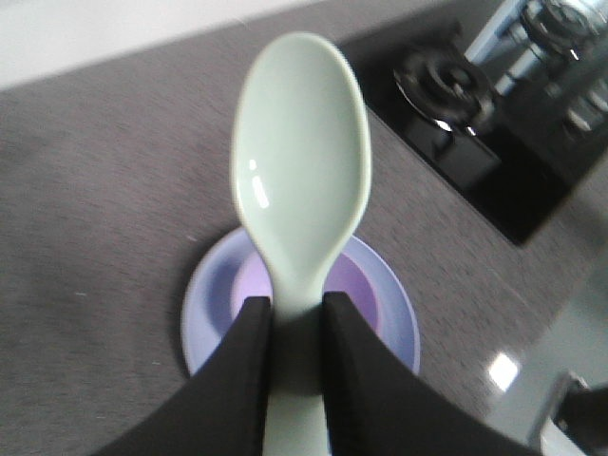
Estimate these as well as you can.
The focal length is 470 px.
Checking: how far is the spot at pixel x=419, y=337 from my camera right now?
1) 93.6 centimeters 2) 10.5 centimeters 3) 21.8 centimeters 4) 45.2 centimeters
4
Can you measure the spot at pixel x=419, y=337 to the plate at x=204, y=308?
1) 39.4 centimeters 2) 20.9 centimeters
2
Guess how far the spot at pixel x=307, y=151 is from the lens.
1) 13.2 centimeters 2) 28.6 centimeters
1
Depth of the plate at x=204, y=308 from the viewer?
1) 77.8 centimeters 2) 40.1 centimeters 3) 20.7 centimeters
2
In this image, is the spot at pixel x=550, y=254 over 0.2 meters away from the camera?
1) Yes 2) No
1
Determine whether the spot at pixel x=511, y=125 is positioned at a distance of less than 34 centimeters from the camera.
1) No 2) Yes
1
